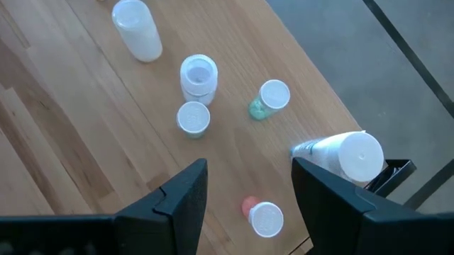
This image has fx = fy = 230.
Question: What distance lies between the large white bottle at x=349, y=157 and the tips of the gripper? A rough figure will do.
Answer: About 10 cm from the large white bottle at x=349, y=157.

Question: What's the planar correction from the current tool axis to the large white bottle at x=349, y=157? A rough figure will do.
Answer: To line the gripper up with the large white bottle at x=349, y=157 in its own frame, it should move 8 cm to the right and 3 cm down.

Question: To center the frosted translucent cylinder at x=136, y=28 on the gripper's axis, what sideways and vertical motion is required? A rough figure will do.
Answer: Aligning the claw with the frosted translucent cylinder at x=136, y=28 in the tool frame takes 9 cm to the left and 7 cm up.

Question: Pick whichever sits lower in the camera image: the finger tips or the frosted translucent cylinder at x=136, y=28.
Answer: In the camera image, the finger tips appear lower than the frosted translucent cylinder at x=136, y=28.

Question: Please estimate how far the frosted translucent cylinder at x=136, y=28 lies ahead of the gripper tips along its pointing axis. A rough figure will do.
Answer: Estimated 11 cm.

